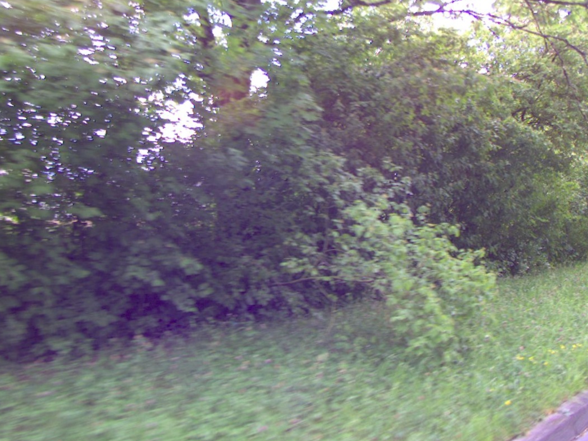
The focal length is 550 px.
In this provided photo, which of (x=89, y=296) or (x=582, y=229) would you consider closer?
(x=89, y=296)

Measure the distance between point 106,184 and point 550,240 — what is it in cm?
1103

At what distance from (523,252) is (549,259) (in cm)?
73

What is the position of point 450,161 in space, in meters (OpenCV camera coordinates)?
(2.35, -0.88, 8.84)

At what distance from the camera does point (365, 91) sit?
741 cm

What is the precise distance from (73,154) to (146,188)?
1792 mm

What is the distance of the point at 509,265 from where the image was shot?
10923 millimetres

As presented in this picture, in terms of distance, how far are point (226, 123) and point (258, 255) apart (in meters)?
1.91

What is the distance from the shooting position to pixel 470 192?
32.8 ft

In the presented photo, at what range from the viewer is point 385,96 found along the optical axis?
6952mm

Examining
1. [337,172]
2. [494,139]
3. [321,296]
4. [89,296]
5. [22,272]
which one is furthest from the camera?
[494,139]

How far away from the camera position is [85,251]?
17.5 ft

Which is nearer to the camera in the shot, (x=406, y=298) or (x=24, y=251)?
(x=24, y=251)

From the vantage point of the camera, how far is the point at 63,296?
4.94m

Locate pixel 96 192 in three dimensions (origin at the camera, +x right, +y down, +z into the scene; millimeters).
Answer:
(-1910, -257, 5161)

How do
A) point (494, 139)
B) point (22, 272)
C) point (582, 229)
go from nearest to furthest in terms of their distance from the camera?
1. point (22, 272)
2. point (494, 139)
3. point (582, 229)

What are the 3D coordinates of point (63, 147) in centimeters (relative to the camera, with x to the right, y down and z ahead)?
(-175, -53, 402)

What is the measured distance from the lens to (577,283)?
9.79 metres

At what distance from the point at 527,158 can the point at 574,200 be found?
13.0ft

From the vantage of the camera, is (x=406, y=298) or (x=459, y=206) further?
(x=459, y=206)

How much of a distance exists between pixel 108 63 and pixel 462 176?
7.06 metres

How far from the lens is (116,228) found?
17.1ft

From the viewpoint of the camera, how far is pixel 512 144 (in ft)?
37.1
